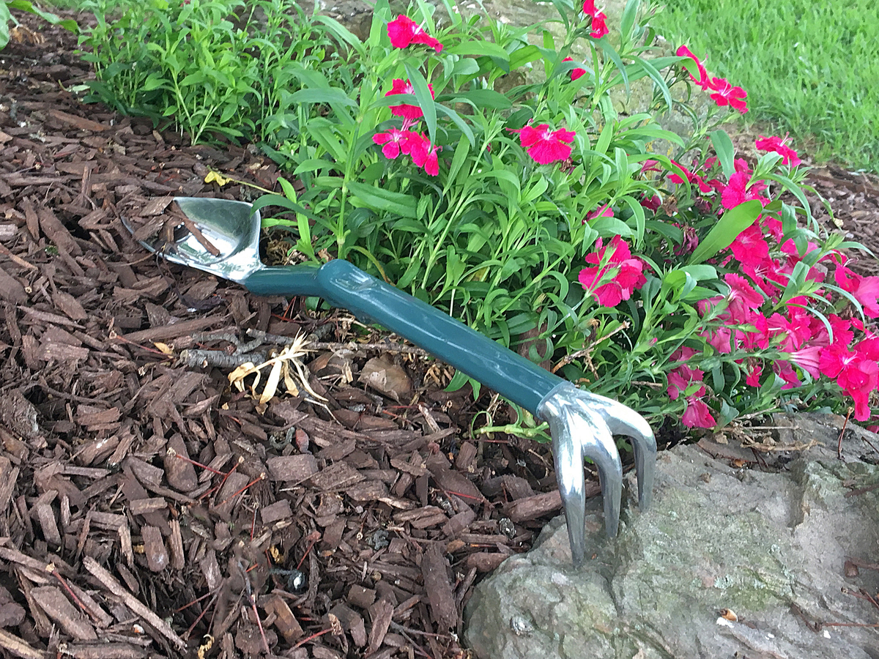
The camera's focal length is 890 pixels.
From the viewpoint of this photo, the garden hand tool is fifty centimetres away.
The distance of the magenta flower cluster near x=716, y=85 from the green tool handle near x=413, y=325 is about thirty centimetres.
The picture puts the three-pronged metal claw at a depth of forty-six centimetres.
